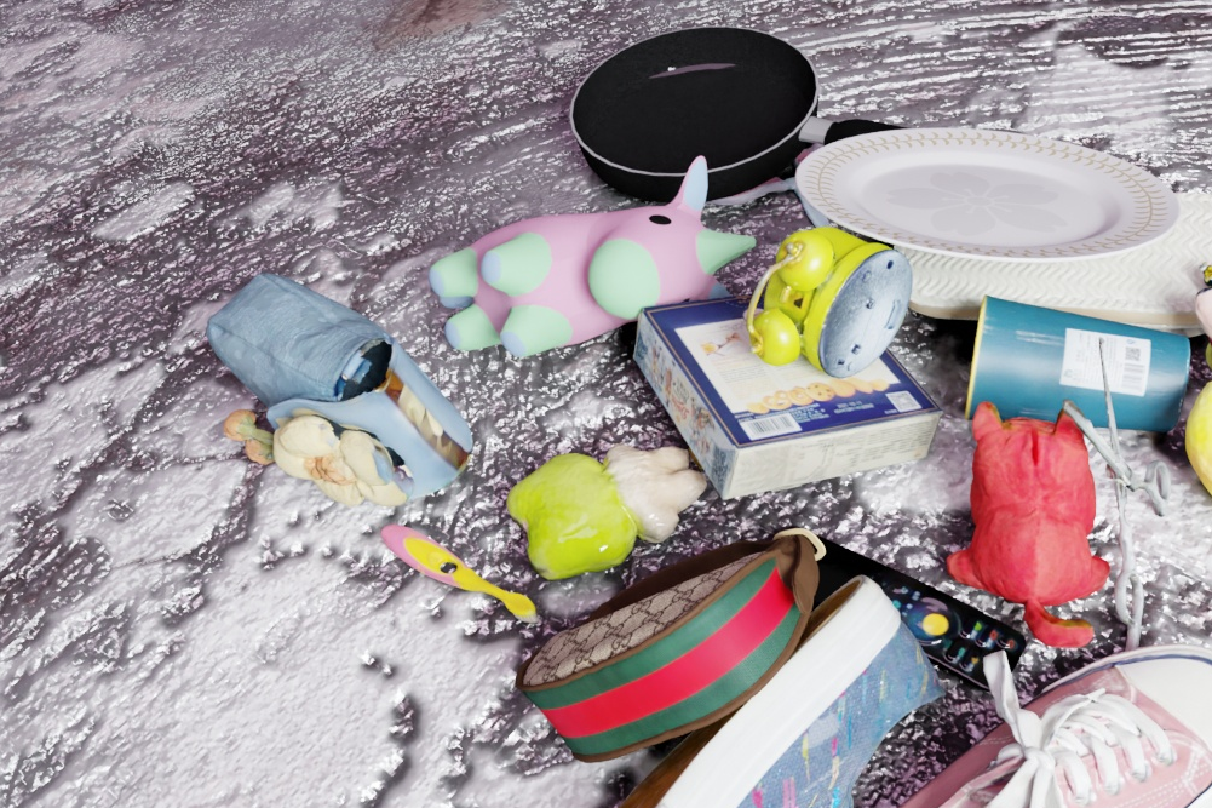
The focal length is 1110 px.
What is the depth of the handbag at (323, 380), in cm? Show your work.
Edge pixels: (209, 319), (471, 450)
Actual span ≈ 19.3 cm
Span in pixels = √((471 - 209)² + (450 - 319)²) = 293 px
Depth = focal length × actual span / span in pixels = 1110 × 19.3 / 293 = 73.1 cm
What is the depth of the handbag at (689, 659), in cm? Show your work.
Edge pixels: (539, 710), (824, 550)
Actual span ≈ 16.9 cm
Span in pixels = √((824 - 539)² + (710 - 550)²) = 327 px
Depth = focal length × actual span / span in pixels = 1110 × 16.9 / 327 = 57.4 cm
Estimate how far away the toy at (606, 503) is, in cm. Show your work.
Edge pixels: (527, 553), (704, 475)
Actual span ≈ 11.9 cm
Span in pixels = √((704 - 527)² + (553 - 475)²) = 193 px
Depth = focal length × actual span / span in pixels = 1110 × 11.9 / 193 = 68.4 cm
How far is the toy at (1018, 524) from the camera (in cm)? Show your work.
Edge pixels: (1064, 412), (1064, 648)
Actual span ≈ 12.5 cm
Span in pixels = 648 - 412 = 236 px
Depth = focal length × actual span / span in pixels = 1110 × 12.5 / 236 = 58.8 cm
